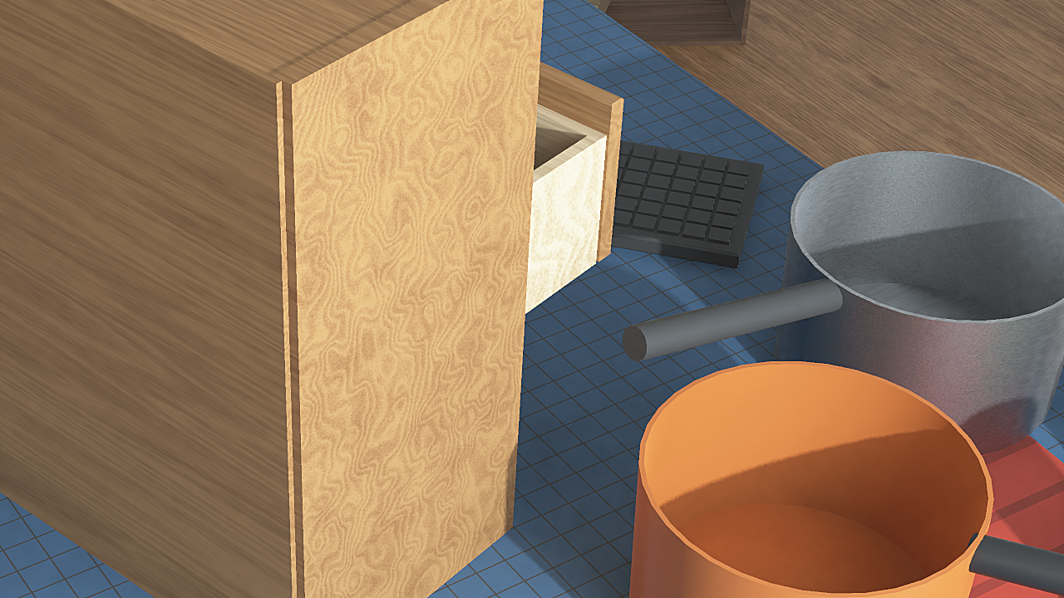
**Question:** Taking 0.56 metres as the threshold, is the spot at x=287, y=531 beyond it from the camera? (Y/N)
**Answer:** Y

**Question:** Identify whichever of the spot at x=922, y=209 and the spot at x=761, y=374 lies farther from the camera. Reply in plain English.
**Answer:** That would be the spot at x=922, y=209.

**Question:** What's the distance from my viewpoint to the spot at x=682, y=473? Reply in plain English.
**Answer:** Roughly 1.24 metres from the viewpoint.

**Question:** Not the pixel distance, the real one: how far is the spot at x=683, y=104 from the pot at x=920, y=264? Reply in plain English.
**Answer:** Roughly 0.30 metres in a straight line.

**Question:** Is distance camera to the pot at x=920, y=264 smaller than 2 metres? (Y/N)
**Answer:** Y

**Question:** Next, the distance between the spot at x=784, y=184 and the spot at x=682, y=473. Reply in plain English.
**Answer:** Approximately 0.42 metres.

